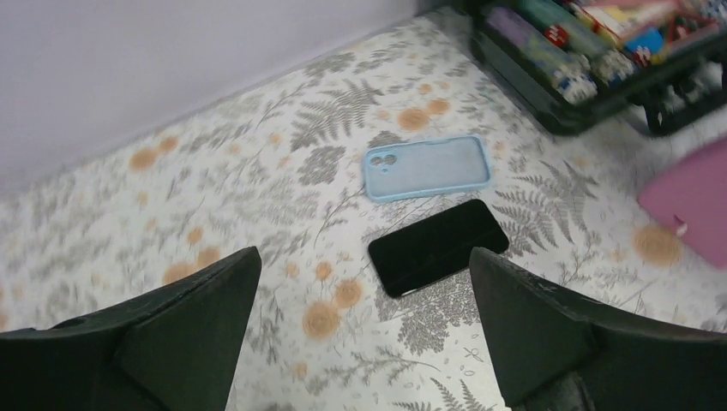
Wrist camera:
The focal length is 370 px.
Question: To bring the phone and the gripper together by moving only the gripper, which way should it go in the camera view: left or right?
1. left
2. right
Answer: 2. right

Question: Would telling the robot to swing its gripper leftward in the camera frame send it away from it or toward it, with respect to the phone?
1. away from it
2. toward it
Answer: 1. away from it

